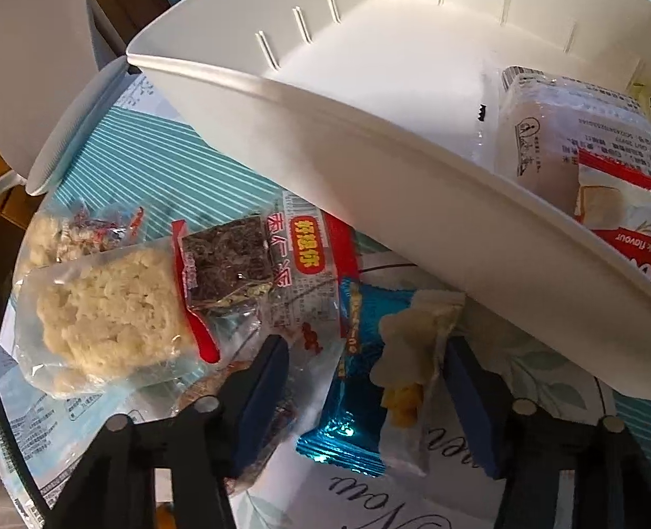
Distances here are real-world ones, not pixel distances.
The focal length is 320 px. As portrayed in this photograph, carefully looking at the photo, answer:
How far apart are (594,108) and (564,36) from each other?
0.453ft

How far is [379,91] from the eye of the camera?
17.4 centimetres

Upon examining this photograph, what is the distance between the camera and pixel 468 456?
107mm

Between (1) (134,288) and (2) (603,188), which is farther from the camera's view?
(1) (134,288)

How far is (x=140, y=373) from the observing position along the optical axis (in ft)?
0.381

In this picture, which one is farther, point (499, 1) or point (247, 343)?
point (499, 1)

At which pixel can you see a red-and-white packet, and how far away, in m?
(637, 215), 0.074 m

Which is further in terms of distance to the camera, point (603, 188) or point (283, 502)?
point (283, 502)

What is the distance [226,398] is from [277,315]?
0.050m

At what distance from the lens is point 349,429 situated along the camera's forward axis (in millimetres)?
107

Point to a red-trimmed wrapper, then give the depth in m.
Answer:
(232, 256), 0.138 m

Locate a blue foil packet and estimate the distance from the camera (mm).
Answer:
[358,377], 113 mm

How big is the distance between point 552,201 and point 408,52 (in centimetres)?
15.5

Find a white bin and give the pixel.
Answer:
(363, 158)

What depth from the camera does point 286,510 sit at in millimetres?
115

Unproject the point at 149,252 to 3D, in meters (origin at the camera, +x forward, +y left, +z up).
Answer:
(0.143, 0.087, 0.006)

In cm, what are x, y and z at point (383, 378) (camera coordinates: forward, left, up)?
(11.1, -2.0, -4.1)

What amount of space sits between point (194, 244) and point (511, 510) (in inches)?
5.84

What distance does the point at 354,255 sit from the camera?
14.1 cm

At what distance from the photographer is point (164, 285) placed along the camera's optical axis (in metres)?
0.133

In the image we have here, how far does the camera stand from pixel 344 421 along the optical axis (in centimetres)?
10.8

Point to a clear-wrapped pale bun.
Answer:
(547, 136)
